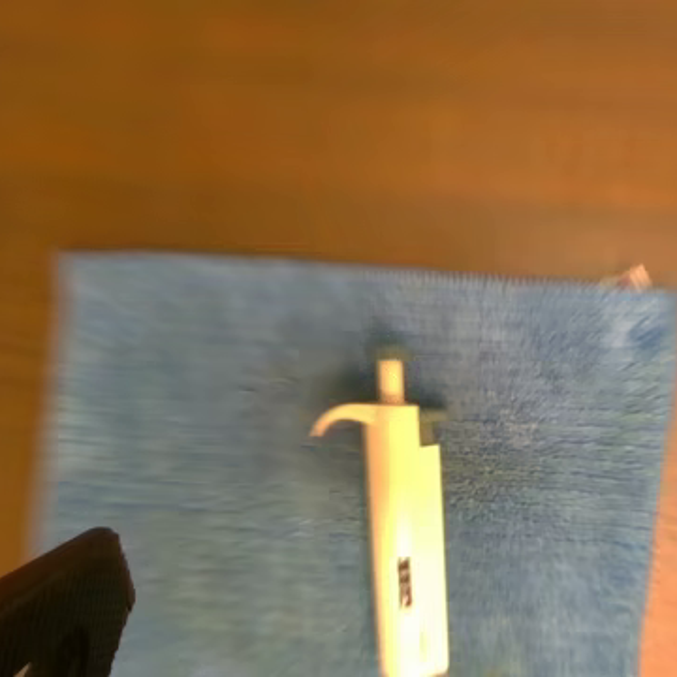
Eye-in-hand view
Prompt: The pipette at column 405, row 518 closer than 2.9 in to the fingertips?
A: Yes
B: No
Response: B: No

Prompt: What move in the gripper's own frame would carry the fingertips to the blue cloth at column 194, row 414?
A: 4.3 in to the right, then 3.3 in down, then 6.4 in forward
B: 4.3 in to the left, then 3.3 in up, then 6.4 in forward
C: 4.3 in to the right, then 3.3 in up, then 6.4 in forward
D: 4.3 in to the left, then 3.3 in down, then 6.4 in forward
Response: D: 4.3 in to the left, then 3.3 in down, then 6.4 in forward

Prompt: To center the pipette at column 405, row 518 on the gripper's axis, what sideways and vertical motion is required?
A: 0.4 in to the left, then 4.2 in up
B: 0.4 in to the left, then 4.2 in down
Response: B: 0.4 in to the left, then 4.2 in down

